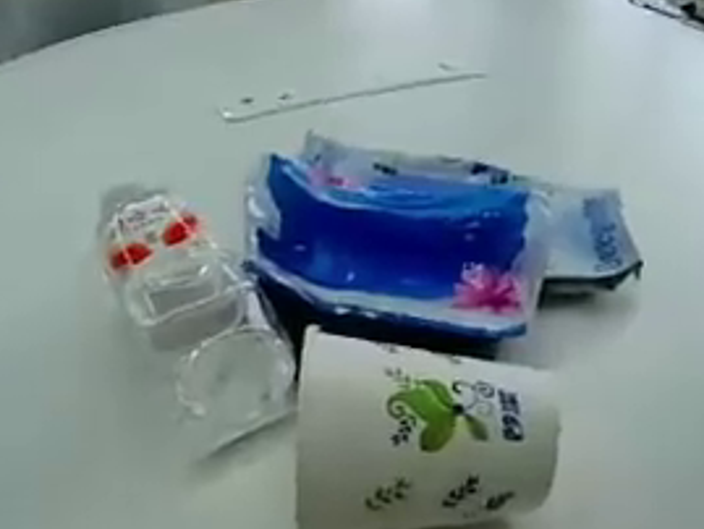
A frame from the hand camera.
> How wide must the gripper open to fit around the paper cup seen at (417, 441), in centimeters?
about 5.4 centimeters
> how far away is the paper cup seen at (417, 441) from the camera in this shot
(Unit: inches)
about 6.3 inches
